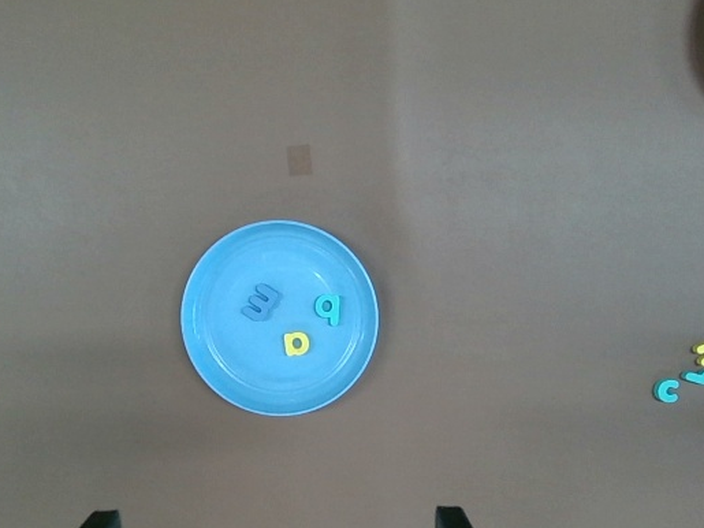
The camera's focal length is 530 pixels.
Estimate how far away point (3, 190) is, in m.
0.54
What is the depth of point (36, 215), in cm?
54.3
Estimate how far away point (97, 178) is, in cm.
53.9
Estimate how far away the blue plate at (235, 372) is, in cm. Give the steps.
True size ≈ 19.9 cm
Edges: (181, 318), (379, 318)
Apparent size = 379 - 181 = 198 px
Distance = focal length · true size / apparent size = 530 · 19.9 / 198 = 53.3 cm
